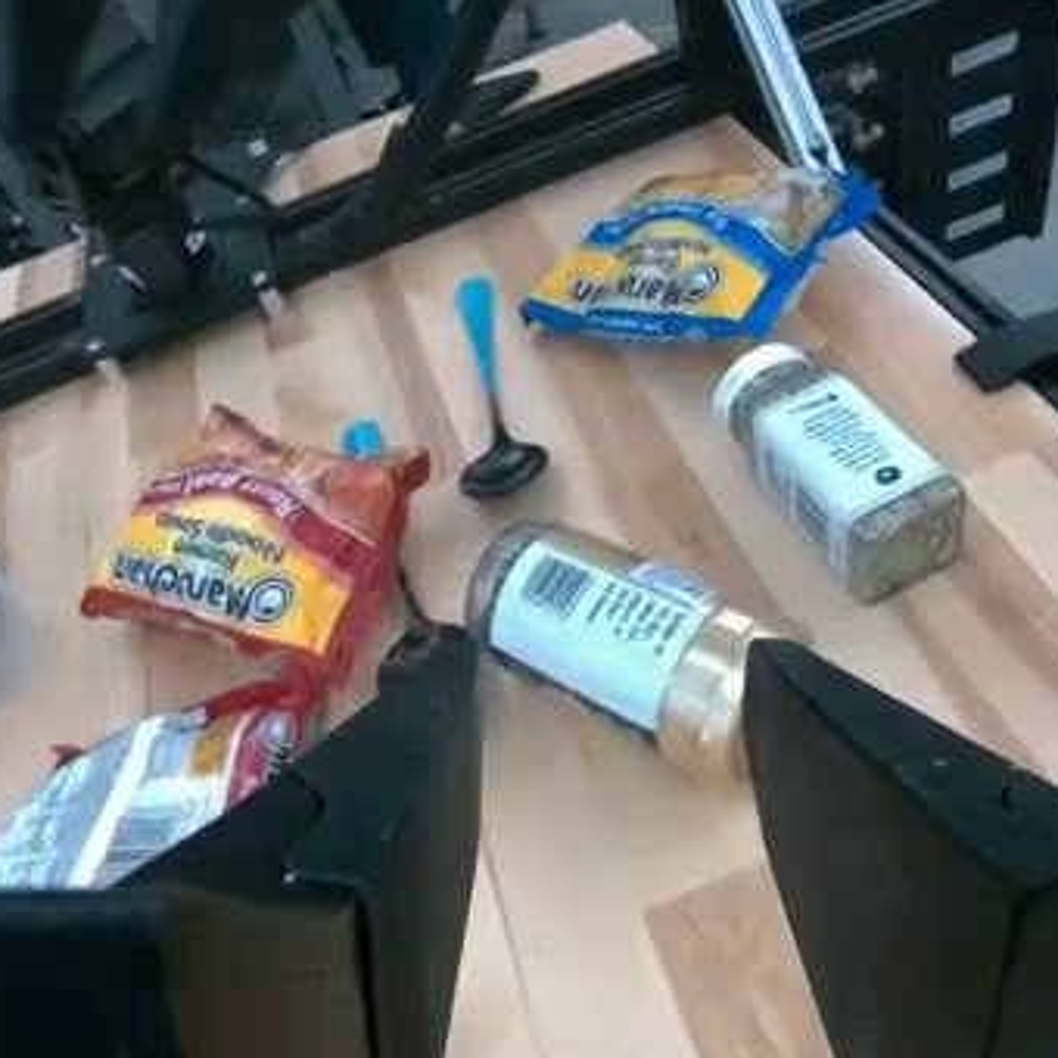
- To drag a cursor across this photo from the spice bottle at (838,477) to the tipped jar, which way would you move the mouse, left or right?
- left
- Suppose two copies of the red-and-yellow packet at (228,552) slid sideways at the same speed in opposite directions. Which way, right or left, is the one that exits the photo last going?
- right
- In the camera's view, which way would the red-and-yellow packet at (228,552) need to slide to line up with the tipped jar: right or left?
- right
